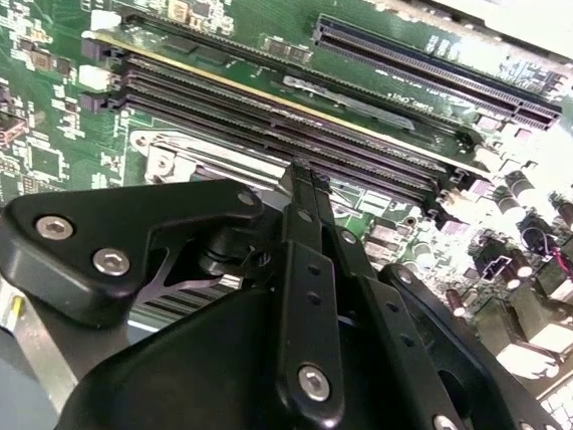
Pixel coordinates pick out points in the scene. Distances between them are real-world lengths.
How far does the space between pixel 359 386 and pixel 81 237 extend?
0.192 ft

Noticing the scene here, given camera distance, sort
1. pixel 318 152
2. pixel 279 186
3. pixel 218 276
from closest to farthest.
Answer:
pixel 218 276
pixel 279 186
pixel 318 152

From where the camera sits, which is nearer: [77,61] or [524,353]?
[77,61]

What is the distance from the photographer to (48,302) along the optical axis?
6.8cm

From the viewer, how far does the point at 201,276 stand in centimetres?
10.5

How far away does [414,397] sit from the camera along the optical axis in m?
0.068

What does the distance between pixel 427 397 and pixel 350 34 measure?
0.111m

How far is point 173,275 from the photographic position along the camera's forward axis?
3.94 inches

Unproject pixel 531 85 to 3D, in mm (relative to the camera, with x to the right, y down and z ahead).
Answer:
(87, -46, 144)

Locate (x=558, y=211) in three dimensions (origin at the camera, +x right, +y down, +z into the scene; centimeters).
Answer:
(11.4, -0.2, 17.0)

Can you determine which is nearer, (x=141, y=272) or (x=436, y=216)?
(x=141, y=272)

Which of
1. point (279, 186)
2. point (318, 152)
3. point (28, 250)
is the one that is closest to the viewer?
point (28, 250)

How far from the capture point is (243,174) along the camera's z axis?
175 mm

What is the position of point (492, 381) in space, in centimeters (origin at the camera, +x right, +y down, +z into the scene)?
(4.5, 3.7, 8.9)

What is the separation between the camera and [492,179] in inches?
6.49

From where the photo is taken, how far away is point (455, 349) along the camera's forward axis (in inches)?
3.90

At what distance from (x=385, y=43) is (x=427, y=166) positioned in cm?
5.4

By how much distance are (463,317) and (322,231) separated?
0.427ft

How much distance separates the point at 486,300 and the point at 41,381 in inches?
7.82

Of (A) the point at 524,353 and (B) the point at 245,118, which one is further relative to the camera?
(A) the point at 524,353

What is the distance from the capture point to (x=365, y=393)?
2.93 inches

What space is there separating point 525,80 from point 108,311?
15.2 centimetres

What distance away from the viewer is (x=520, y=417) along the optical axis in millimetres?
81
